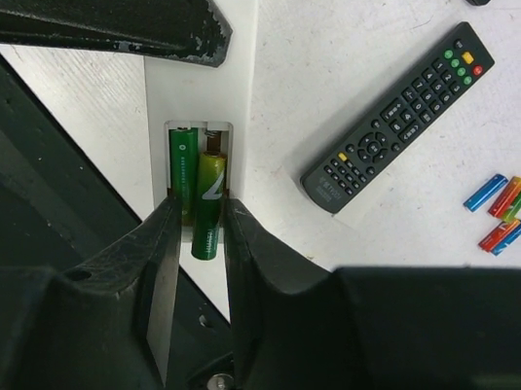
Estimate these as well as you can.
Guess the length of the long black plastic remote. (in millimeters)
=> Approximately 183 mm.
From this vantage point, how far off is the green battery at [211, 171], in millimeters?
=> That's 140 mm.
